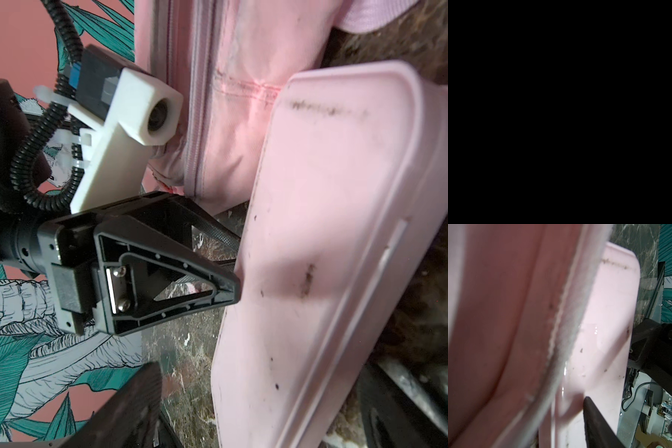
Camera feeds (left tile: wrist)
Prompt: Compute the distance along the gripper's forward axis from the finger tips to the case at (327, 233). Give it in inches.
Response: 0.4 in

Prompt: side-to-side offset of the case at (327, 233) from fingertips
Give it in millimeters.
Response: right by 24 mm

